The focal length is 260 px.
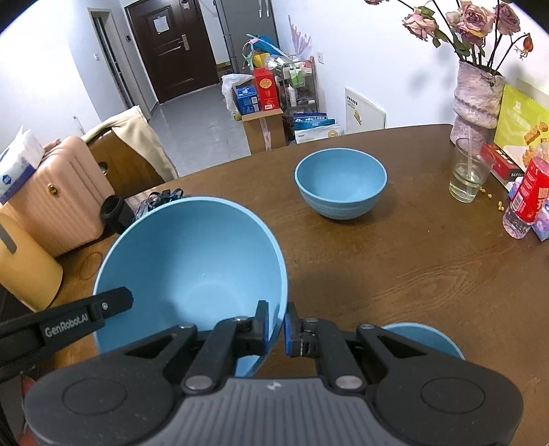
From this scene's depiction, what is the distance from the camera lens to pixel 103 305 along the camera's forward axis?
12.7 centimetres

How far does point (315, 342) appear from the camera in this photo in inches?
3.63

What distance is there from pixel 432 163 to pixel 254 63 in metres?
2.290

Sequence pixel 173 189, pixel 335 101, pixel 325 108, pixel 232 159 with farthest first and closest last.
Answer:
1. pixel 232 159
2. pixel 325 108
3. pixel 335 101
4. pixel 173 189

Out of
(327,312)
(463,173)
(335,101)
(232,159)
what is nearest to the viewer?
(327,312)

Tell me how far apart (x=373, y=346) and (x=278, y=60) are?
211.7 cm

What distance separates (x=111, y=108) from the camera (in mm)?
2171

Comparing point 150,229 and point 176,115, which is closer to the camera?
point 150,229

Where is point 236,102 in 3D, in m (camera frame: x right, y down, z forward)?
(-0.294, -1.078, 1.659)

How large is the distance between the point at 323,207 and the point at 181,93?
4746 millimetres

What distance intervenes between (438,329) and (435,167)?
38.1cm

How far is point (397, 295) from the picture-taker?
0.324m

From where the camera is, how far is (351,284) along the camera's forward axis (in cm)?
34.9

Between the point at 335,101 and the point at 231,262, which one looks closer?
the point at 231,262

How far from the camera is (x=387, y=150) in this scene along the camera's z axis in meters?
0.536

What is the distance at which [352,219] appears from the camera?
16.57 inches

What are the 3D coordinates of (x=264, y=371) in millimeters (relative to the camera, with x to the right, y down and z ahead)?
(-15, 155, 293)

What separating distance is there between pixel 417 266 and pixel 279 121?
5.740 ft

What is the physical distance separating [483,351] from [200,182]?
2.094 feet

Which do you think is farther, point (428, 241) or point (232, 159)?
point (232, 159)

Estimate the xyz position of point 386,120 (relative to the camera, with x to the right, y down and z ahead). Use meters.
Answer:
(0.517, -0.595, 1.008)

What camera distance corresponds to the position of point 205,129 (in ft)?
8.399

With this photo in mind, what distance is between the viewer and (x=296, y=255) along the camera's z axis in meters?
0.395
